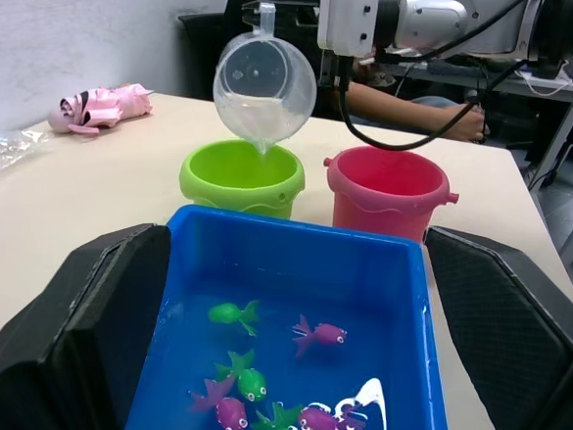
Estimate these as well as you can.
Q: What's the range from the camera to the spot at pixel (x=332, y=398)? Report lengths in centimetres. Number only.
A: 25.1
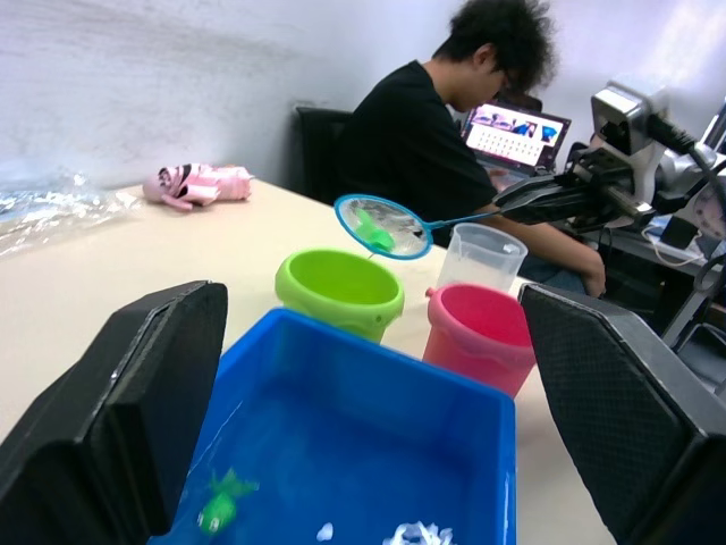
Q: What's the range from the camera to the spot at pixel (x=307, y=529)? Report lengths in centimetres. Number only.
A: 26.9
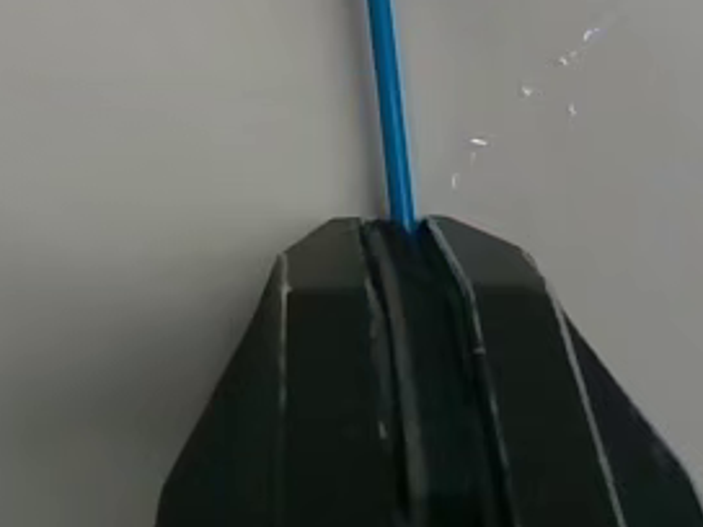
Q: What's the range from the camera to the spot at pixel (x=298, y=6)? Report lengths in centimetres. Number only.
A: 9.8
